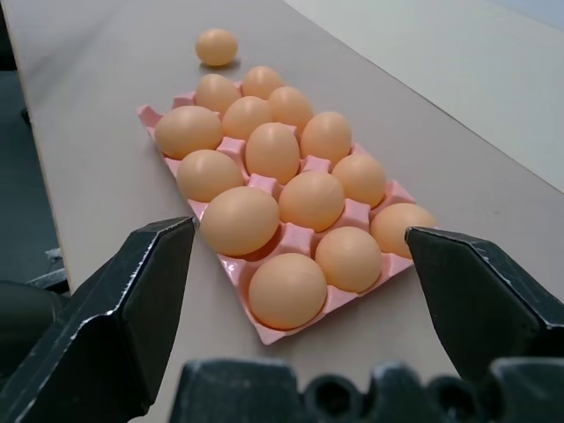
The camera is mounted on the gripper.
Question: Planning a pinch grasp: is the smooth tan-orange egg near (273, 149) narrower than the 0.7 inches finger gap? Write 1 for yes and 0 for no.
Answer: 0

